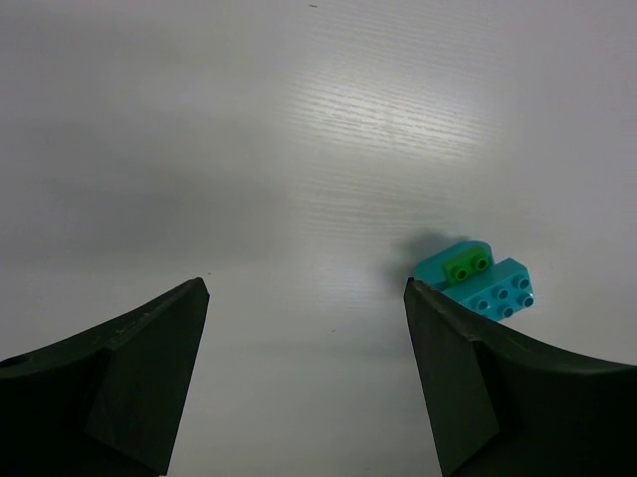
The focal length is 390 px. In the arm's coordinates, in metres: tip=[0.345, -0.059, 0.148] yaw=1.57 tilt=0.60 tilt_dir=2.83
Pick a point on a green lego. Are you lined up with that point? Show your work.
Green lego: at (474, 260)
Going straight down, the gripper lands at: (271, 208)
Gap right in the picture ≈ 0.136 m
Gap up in the picture ≈ -0.035 m
Picture right, in the arm's axes = (cos(yaw), sin(yaw)) = (cos(1.57), sin(1.57)) = (0.001, 1.000)
Picture up, in the arm's axes = (-sin(yaw), cos(yaw)) = (-1.000, 0.001)
Move = gap right × picture right + gap up × picture up = 0.136 × (0.001, 1.000) + (-0.035) × (-1.000, 0.001) = (0.035, 0.136) m
Target = tip + move = (0.345, -0.059) + (0.035, 0.136) = (0.380, 0.077) m
Length of the move = √(0.035² + 0.136²) = 0.140 m
Lined up (within 0.02 m)? 0.140 ≥ 0.02, so no
